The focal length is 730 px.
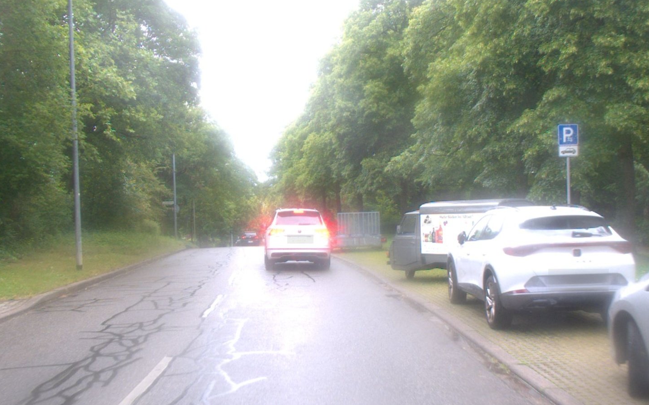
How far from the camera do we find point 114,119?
30.8 meters

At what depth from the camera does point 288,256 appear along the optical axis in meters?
19.3

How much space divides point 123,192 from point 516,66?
24195 mm

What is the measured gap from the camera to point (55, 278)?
1716 cm

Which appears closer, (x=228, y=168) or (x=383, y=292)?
(x=383, y=292)

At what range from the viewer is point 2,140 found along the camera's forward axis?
1869 cm

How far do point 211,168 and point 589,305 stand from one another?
6256 cm

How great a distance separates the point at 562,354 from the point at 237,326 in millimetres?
4408

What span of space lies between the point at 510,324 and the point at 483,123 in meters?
10.2

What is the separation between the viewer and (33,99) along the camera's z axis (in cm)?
1998

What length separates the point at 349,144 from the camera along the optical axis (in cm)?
4212

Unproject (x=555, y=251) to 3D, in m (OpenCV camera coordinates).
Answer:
(2.79, 0.56, 8.77)

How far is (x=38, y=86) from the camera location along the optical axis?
20.1 m

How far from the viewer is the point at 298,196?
183 ft

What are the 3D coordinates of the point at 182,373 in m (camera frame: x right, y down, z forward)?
(-1.36, 1.57, 7.01)

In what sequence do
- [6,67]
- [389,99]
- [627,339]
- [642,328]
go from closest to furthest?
[642,328] → [627,339] → [6,67] → [389,99]

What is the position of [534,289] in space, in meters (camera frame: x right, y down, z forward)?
(2.52, 1.00, 8.68)

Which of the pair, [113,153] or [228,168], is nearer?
[113,153]

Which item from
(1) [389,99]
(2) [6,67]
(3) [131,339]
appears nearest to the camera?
(3) [131,339]

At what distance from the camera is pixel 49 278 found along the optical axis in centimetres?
1704

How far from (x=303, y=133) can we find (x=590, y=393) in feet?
167

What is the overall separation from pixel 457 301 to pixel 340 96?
3159 centimetres

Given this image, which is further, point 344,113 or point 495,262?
point 344,113
